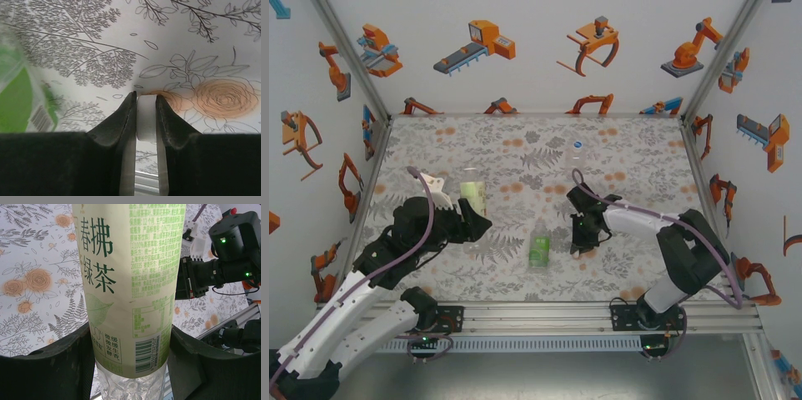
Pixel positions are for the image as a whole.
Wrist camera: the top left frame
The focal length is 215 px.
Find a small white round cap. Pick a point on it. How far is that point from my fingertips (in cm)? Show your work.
Where the fingertips would meet: at (147, 98), depth ≈ 14.9 cm
Small white round cap: at (147, 126), depth ≈ 14.1 cm
Ahead = object depth − fingertip depth = 14.1 − 14.9 = -0.8 cm
Right of the fingertips ≈ 0.0 cm
Down from the fingertips ≈ 1.8 cm
Total distance = √(ahead² + right² + down²) = √((-0.8)² + 0.0² + 1.8²) = 2.0 cm
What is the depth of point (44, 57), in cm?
14.7
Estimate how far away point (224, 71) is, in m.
0.12
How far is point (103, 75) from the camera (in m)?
0.14
